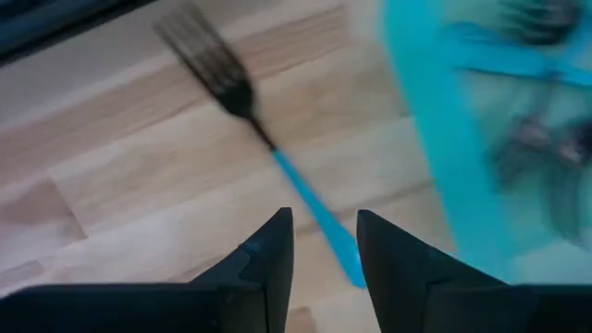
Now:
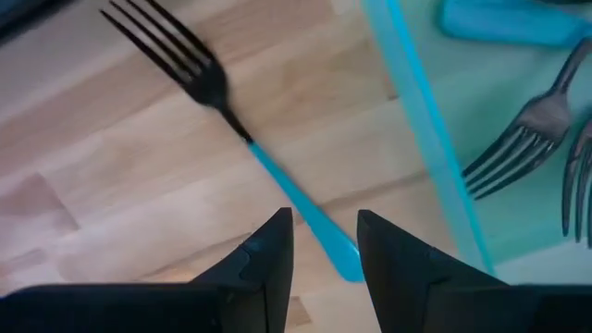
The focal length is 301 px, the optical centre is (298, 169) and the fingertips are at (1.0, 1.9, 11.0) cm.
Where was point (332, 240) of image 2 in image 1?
[345, 247]
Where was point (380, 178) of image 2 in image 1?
[390, 186]
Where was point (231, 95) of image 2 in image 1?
[257, 106]
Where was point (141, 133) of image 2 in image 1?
[165, 141]
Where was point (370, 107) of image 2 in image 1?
[384, 122]
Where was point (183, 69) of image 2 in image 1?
[216, 82]
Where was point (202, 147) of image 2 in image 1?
[225, 154]
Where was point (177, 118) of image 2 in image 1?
[203, 127]
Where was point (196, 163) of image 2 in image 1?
[219, 170]
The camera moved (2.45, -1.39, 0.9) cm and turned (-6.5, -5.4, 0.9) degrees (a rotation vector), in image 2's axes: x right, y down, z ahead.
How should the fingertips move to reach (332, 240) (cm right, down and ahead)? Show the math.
Same point in image 1: (345, 247)
Lens distortion: small
With the camera's turn undone = (345, 247) rotated by (6.5, 5.4, -0.9) degrees = (374, 212)
Disparity in x = 374 - 332 = 42 px
Pixels from centre = 374 - 298 = 76 px
Depth = (focal length * move right - pixels from centre * move ahead) / disparity = (301 * 2.45 - 76 * 0.9) / 42 = (737.45 - 68.4) / 42 = 669.05 / 42 = 15.9 cm
Right of the camera = (x - centre x) * depth / focal length = (332 - 298) * 15.9 / 301 = 1.8 cm
Down from the camera = (y - centre y) * depth / focal length = (240 - 169) * 15.9 / 301 = 3.8 cm
From the fingertips = (right, down, depth) - fingertips = (1.8, 3.8, 15.9) - (1.0, 1.9, 11.0) = (0.8, 1.9, 4.9) cm
Is that point where the fingertips would close? no
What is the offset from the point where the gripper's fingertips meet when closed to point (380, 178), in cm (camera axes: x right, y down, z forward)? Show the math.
Same point in image 1: (390, 186)
Lens distortion: small
With the camera's turn undone = (390, 186) rotated by (6.5, 5.4, -0.9) degrees = (422, 150)
Disparity in x = 422 - 380 = 42 px
Pixels from centre = 422 - 298 = 124 px
Depth = (focal length * move right - pixels from centre * move ahead) / disparity = (301 * 2.45 - 124 * 0.9) / 42 = (737.45 - 111.6) / 42 = 625.85 / 42 = 14.9 cm
Right of the camera = (x - centre x) * depth / focal length = (380 - 298) * 14.9 / 301 = 4.1 cm
Down from the camera = (y - centre y) * depth / focal length = (178 - 169) * 14.9 / 301 = 0.4 cm
From the fingertips = (right, down, depth) - fingertips = (4.1, 0.4, 14.9) - (1.0, 1.9, 11.0) = (3.1, -1.5, 3.9) cm
Is that point where the fingertips would close? no
